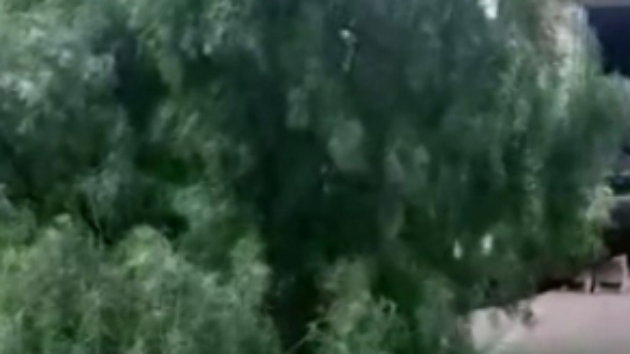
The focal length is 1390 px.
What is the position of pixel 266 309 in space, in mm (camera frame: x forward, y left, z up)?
(6543, 228, -624)

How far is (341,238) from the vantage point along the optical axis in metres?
6.87

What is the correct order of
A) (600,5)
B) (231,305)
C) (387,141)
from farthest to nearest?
(600,5), (387,141), (231,305)

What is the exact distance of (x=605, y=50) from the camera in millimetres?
17980

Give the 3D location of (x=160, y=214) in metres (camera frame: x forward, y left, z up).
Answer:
(6.70, 0.74, -0.18)

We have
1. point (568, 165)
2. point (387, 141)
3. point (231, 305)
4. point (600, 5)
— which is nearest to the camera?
point (231, 305)

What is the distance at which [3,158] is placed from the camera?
678 cm

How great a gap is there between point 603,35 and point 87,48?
12.2 metres

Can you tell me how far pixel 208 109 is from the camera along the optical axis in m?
6.62

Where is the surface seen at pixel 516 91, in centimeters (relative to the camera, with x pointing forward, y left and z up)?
(777, -113, 48)

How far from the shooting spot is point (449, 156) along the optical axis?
7.19 m

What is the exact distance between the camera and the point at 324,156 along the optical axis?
673 cm

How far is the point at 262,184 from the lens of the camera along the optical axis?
675cm

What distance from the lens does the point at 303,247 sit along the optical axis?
690cm

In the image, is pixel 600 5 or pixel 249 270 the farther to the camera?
pixel 600 5

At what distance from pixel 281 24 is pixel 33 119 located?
124 cm

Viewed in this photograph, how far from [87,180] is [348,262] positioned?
1301 mm

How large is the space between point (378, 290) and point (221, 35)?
1.45 m

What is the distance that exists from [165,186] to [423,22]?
152 centimetres

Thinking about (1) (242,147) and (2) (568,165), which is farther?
(2) (568,165)

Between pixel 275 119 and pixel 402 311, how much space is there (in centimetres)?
112

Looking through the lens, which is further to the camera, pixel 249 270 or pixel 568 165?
pixel 568 165

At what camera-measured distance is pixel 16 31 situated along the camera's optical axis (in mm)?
6865
